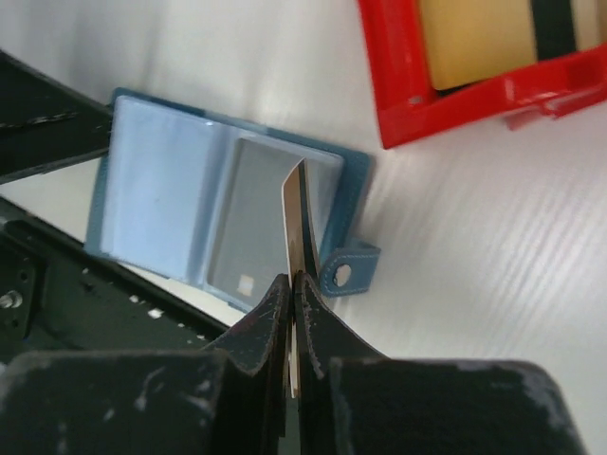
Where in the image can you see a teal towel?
can't see any teal towel

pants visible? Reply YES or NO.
NO

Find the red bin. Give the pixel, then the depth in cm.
(455, 114), 11.5 cm

